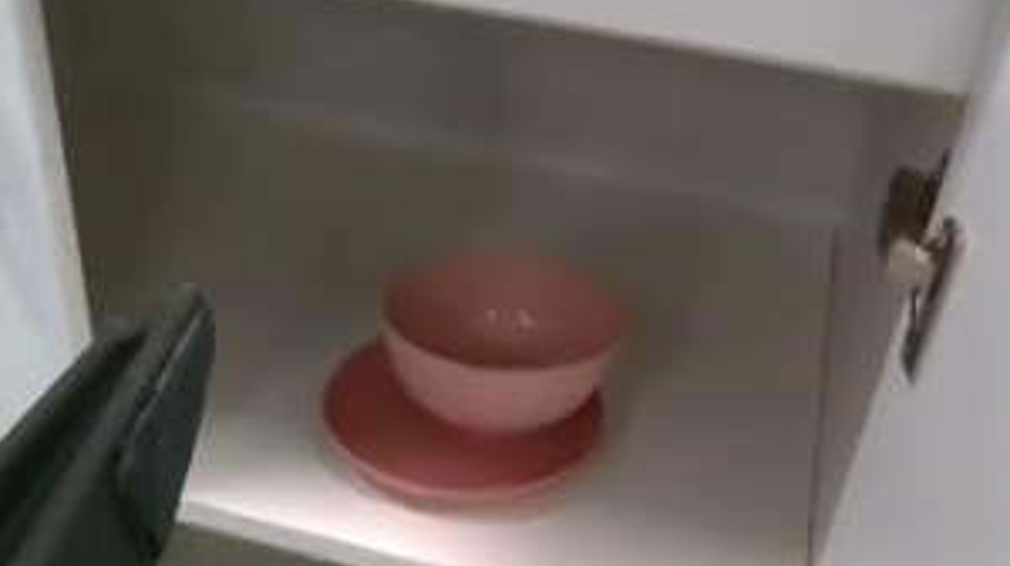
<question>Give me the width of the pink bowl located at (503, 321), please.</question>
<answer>12.8 cm</answer>
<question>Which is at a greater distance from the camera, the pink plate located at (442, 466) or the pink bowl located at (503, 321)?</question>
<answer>the pink bowl</answer>
